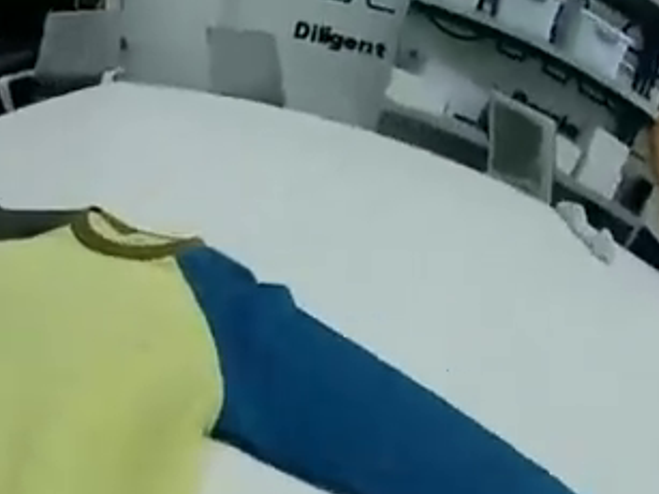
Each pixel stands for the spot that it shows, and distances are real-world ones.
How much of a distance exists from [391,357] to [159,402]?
18.3 centimetres

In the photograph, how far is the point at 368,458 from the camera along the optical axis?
25.6 cm

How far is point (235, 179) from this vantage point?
0.583 metres

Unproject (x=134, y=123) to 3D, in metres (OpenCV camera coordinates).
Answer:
(-0.329, -0.236, 0.738)

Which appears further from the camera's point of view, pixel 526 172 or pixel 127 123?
pixel 526 172

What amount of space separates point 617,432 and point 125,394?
1.439ft

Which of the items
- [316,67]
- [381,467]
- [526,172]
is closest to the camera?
[381,467]

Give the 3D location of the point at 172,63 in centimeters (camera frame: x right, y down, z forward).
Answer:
(-79.4, -106.7, 228.9)

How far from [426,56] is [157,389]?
7.258 ft

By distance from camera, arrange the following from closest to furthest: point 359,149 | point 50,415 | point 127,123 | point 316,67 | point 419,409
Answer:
1. point 50,415
2. point 419,409
3. point 127,123
4. point 359,149
5. point 316,67

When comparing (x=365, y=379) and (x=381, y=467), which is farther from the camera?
(x=365, y=379)

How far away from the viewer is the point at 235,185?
56.3cm

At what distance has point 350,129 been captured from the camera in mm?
1008

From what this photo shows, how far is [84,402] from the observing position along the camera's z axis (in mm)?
229

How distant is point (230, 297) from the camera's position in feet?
1.141

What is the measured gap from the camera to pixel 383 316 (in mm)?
395

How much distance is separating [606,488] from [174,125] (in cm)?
79.4

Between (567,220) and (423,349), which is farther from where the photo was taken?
(567,220)

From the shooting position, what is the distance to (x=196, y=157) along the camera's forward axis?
0.627 metres

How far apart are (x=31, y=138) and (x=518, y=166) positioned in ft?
4.513

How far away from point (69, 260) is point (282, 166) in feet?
1.262

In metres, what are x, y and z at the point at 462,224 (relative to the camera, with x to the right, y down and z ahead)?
(0.201, -0.041, 0.670)

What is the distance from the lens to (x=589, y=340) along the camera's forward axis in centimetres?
49.3
